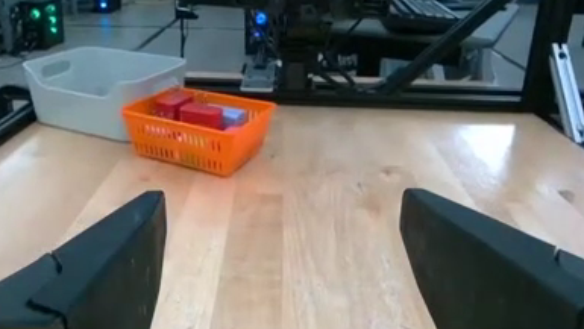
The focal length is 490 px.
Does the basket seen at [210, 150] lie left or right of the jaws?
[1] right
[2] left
2
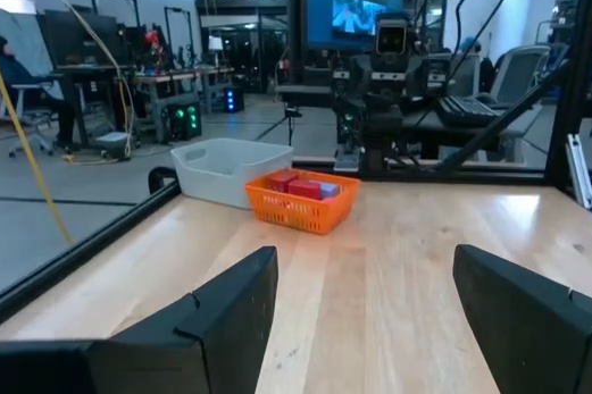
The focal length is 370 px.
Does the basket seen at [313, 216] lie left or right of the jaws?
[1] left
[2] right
1
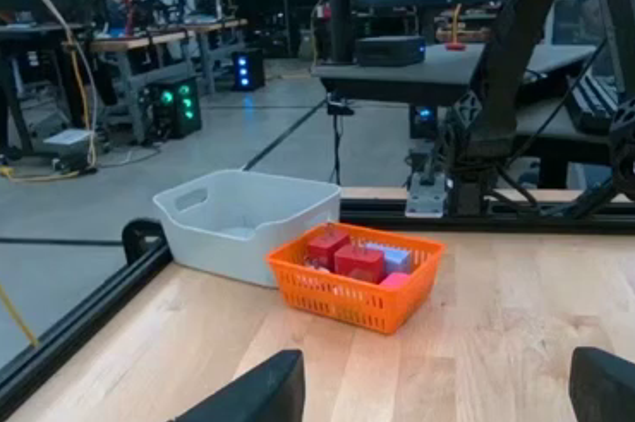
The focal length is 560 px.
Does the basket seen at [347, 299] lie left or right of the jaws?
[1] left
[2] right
1
